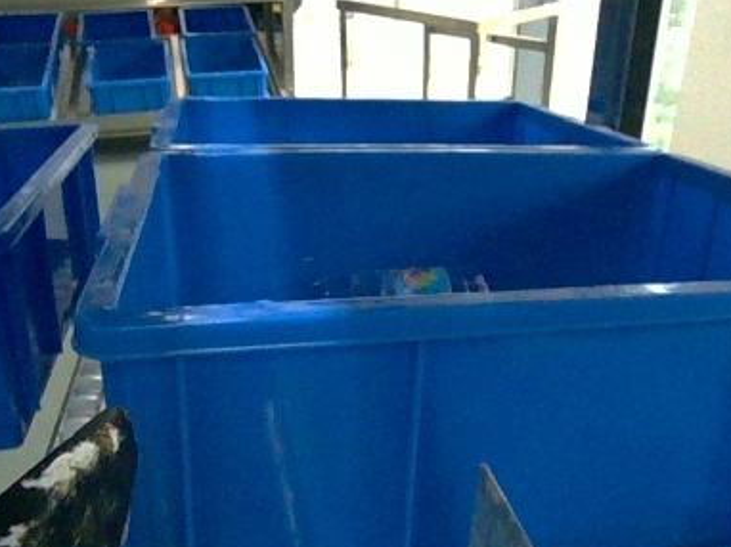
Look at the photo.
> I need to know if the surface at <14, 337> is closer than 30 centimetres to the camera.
No.
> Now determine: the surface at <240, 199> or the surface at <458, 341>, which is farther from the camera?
The surface at <240, 199>.
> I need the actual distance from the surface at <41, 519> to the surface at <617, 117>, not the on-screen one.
85.8 centimetres.
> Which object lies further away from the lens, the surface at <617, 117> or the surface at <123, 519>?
The surface at <617, 117>.
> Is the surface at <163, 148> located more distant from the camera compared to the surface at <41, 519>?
Yes.
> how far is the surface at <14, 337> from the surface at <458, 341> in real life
38.1 centimetres.
